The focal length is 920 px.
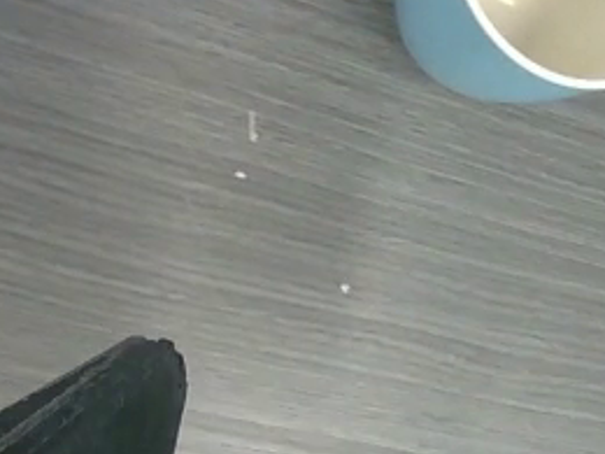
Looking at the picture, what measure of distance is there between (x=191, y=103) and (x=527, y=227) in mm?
134

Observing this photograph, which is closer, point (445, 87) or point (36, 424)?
point (36, 424)

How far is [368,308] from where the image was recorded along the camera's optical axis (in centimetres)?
34.2

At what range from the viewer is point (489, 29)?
0.240 meters

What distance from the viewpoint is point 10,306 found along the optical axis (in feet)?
1.063

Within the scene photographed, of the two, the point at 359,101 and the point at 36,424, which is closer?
the point at 36,424

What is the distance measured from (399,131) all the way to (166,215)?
3.51 inches

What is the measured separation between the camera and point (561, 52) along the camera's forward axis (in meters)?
0.315

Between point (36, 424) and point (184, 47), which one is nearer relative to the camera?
point (36, 424)

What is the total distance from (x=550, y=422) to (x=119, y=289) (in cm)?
17.1

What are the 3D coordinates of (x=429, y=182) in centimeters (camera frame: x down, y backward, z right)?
(-1.7, -34.5, 4.8)

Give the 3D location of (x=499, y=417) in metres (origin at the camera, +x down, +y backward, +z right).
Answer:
(0.075, -0.350, 0.077)

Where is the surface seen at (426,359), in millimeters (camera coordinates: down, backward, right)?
(50, -345, 48)

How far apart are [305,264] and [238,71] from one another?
0.239ft

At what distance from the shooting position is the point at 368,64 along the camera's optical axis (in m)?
0.341

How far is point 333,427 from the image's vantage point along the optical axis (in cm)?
34.0

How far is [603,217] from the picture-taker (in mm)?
356

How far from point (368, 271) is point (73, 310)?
10.3cm

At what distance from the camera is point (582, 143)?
1.162ft

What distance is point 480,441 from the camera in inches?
13.74

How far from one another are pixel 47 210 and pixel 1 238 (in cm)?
1.7
